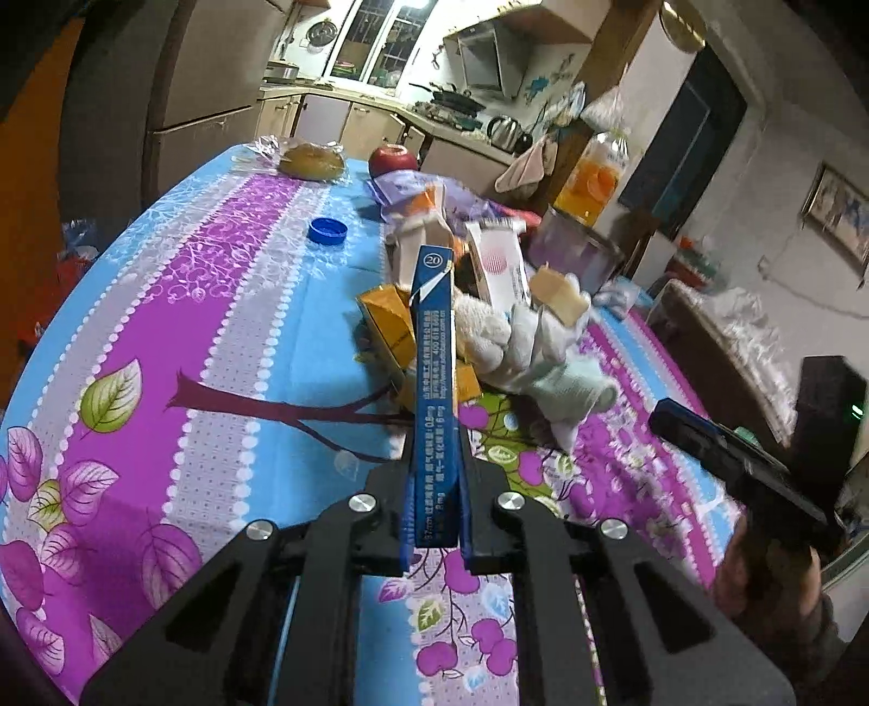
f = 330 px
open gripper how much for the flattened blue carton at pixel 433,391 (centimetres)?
1.2 centimetres.
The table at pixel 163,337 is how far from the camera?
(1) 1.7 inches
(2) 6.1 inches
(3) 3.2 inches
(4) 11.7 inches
2
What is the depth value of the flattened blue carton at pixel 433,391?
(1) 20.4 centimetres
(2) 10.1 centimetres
2
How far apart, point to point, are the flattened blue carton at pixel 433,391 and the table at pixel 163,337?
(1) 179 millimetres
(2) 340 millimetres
1
